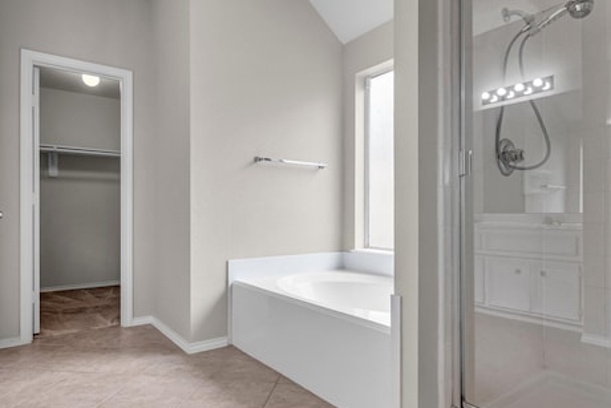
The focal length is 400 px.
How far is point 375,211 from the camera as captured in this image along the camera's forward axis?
3.21 meters

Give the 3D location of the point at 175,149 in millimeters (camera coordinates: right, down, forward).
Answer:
(-875, -365, 2747)

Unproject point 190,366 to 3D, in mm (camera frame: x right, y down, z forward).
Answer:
(-666, 940, 2304)

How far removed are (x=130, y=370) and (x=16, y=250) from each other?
1229 mm

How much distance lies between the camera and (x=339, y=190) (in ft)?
10.7

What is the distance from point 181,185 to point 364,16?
1.80 m

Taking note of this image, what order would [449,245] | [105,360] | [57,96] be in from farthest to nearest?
[57,96]
[105,360]
[449,245]

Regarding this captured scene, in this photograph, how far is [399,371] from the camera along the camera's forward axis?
4.90ft

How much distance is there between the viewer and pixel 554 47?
1.78 m

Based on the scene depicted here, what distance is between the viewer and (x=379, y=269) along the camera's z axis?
2.95 meters

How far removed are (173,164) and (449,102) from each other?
1.90 meters

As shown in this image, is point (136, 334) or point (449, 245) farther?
point (136, 334)

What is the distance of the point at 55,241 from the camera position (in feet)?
15.0

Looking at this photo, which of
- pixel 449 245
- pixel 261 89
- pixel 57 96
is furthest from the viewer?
pixel 57 96

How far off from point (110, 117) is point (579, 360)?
4.88 meters

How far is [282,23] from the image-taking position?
117 inches

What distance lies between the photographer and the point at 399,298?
1.52m

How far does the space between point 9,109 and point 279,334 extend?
2314 mm

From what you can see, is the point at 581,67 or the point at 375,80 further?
the point at 375,80

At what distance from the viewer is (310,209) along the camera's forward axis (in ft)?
10.1

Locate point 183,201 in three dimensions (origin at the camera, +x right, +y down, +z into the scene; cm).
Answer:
(-78, -1, 261)

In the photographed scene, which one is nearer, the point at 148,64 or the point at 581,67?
the point at 581,67

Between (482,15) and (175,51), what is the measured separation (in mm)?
1960
